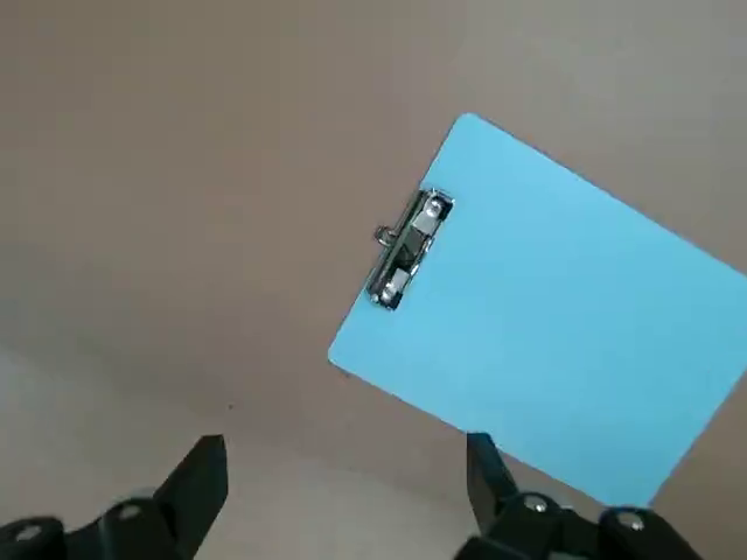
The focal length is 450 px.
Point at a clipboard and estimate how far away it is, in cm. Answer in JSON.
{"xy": [550, 327], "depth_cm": 36.4}
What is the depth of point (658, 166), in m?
0.341
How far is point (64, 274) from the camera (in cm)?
35.3
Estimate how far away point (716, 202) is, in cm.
34.6
